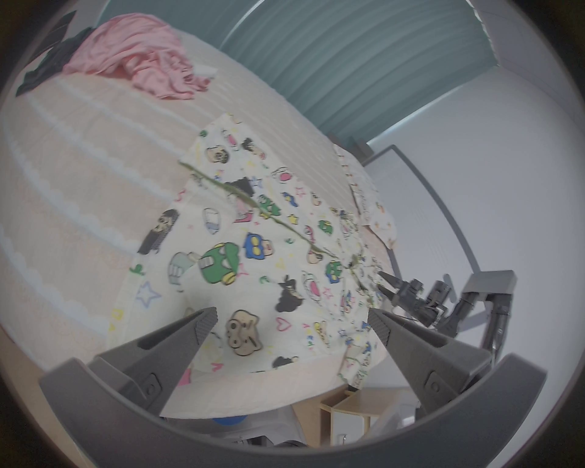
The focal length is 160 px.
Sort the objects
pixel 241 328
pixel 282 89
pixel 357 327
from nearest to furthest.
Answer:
pixel 241 328 < pixel 357 327 < pixel 282 89

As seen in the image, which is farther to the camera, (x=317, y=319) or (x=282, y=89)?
(x=282, y=89)

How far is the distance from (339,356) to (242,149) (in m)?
0.43

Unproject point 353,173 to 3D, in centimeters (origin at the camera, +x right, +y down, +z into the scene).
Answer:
(37.6, -36.6, 87.3)

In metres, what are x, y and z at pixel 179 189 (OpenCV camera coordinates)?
(-0.140, -0.055, 0.167)

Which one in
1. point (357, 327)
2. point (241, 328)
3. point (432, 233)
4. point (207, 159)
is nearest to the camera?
point (241, 328)

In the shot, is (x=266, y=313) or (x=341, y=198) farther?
(x=341, y=198)

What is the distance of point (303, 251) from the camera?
0.28m

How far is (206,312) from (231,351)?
0.272 feet

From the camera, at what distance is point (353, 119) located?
1.31m

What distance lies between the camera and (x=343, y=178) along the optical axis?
809 mm

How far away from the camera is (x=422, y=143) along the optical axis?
0.96 m

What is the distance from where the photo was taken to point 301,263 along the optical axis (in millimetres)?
267

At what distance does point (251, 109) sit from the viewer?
1.395 feet

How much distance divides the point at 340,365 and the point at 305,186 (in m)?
0.38

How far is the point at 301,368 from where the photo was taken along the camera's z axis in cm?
17.4

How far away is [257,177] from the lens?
0.28 meters

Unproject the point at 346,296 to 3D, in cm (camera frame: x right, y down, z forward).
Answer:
(12.0, 13.5, 31.6)

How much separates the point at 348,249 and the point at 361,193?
46.7cm

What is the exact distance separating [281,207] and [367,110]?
166.2 centimetres

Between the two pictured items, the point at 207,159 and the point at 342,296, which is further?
the point at 342,296

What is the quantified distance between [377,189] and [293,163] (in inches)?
37.25

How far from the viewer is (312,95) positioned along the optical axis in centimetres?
109.9
